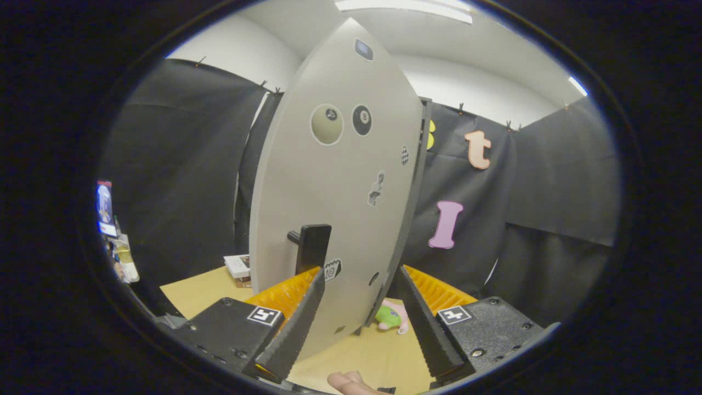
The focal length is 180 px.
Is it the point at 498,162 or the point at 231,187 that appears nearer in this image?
the point at 498,162

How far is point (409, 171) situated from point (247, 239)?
3.726ft

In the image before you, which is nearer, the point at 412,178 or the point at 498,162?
the point at 412,178

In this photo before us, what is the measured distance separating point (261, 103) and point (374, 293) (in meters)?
1.443

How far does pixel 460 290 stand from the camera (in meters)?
0.857

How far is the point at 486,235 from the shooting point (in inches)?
32.02

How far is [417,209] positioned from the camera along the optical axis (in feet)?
3.028

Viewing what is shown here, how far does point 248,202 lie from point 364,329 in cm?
106.7

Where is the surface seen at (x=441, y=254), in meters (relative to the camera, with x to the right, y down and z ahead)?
(0.498, 0.367, 0.897)

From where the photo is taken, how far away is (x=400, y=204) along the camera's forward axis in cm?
38.4

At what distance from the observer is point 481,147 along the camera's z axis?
813 mm

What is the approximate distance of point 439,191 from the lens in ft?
2.937

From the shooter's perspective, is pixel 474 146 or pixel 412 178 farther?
pixel 474 146

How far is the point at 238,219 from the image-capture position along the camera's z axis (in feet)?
3.357

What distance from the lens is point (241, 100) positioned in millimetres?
794

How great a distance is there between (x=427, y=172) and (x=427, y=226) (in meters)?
0.340

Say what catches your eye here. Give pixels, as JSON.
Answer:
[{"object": "screen", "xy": [107, 211]}, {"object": "grey shoe cabinet door", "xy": [334, 181]}]

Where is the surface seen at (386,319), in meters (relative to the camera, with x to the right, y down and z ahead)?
(0.129, 0.575, 0.569)
